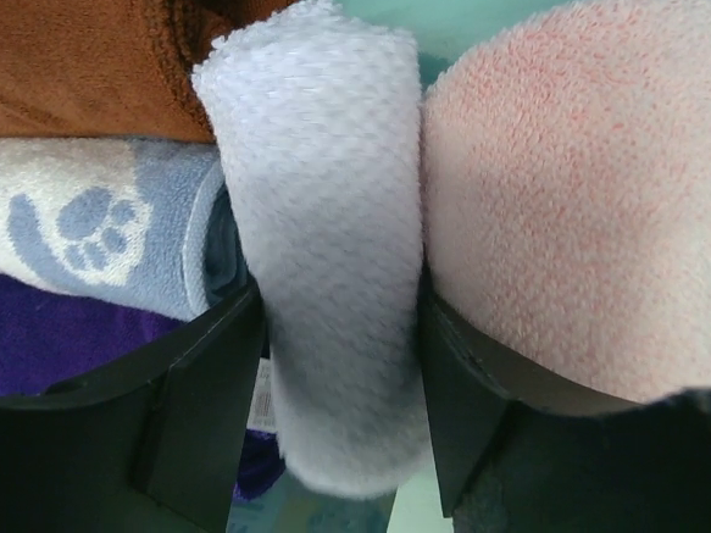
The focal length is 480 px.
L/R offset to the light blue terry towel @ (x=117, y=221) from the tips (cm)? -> Left: 6.9 centimetres
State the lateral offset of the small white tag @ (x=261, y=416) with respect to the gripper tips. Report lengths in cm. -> Left: 2.5 centimetres
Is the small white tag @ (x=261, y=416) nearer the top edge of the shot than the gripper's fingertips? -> No
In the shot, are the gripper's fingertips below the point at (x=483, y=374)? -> No
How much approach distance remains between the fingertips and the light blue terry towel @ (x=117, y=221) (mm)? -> 18 millimetres
